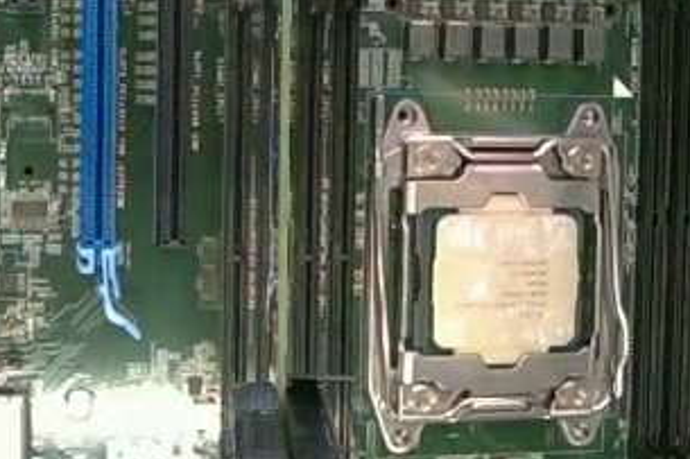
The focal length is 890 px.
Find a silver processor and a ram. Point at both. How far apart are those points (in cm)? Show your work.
Silver processor: at (507, 286), depth ≈ 25.6 cm
Ram: at (288, 163), depth ≈ 24.5 cm
Difference across the image ≈ 7.3 cm
Depth difference = 25.6 - 24.5 = 1.1 cm
Straight-line distance = √(difference across the image² + depth difference²) = √(7.3² + 1.1²) = 7.4 cm
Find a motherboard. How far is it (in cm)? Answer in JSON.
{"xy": [28, 163], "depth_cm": 24.7}
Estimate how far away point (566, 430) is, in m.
0.265
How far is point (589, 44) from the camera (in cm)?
25.8
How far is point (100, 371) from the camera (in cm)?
25.0
